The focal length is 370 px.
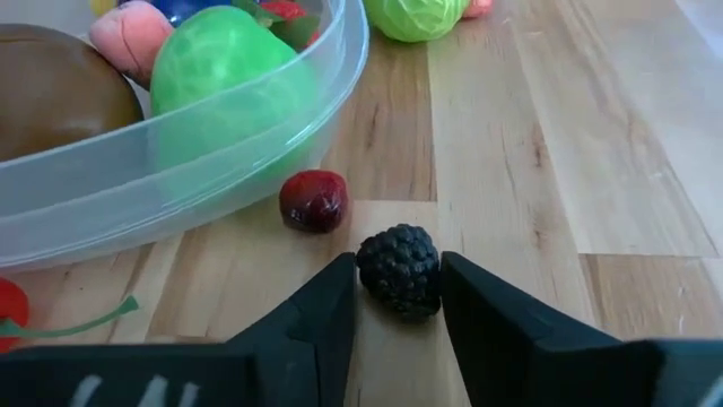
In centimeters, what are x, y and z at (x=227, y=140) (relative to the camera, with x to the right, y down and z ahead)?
(-3.6, -1.6, 9.2)

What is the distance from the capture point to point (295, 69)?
94 mm

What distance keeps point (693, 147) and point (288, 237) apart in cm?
15.5

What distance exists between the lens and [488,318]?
72 mm

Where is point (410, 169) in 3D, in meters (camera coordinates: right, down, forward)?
(0.016, -0.013, 0.137)

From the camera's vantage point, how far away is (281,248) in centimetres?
12.0

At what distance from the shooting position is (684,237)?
0.12 meters

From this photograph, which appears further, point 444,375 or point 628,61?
point 628,61

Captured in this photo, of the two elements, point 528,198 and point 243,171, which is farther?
point 528,198

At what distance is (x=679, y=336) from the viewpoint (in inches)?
3.94

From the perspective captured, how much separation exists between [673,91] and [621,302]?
109 mm

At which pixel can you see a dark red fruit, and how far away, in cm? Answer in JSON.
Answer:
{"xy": [313, 201], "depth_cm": 11.4}

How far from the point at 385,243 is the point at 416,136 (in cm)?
5.9

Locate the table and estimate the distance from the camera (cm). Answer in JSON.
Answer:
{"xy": [542, 148], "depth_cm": 14.1}

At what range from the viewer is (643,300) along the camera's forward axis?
106mm

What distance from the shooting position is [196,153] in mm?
92

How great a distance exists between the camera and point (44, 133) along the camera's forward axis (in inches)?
3.61

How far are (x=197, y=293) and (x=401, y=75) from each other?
0.405 feet

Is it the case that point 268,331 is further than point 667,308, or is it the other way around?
point 667,308

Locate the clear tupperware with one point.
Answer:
[205,148]
